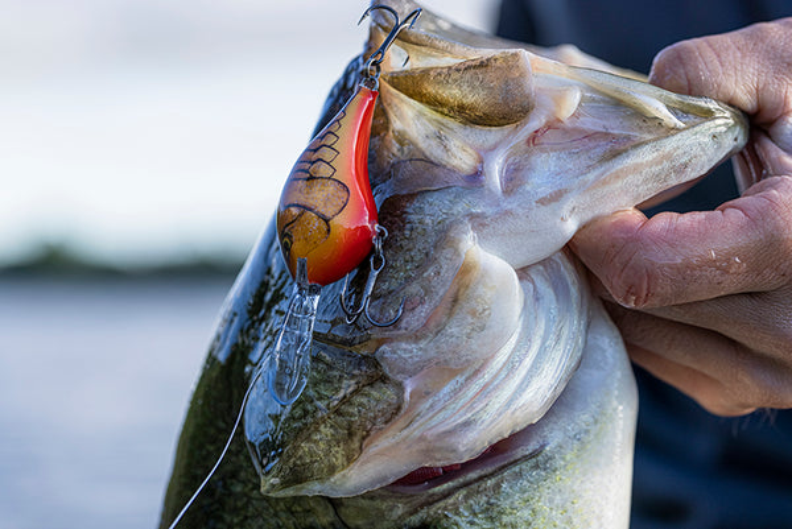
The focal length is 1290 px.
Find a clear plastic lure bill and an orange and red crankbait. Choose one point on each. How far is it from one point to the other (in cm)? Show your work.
Clear plastic lure bill: pixel (293, 342), depth ≈ 29.1 cm
Orange and red crankbait: pixel (330, 195), depth ≈ 28.0 cm
Offset in the image plane ≈ 3.4 cm
Depth offset = 29.1 - 28.0 = 1.1 cm
Distance = √(offset in the image plane² + depth offset²) = √(3.4² + 1.1²) = 3.6 cm
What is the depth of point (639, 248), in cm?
29.2
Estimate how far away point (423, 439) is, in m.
0.294
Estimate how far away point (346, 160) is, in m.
0.284
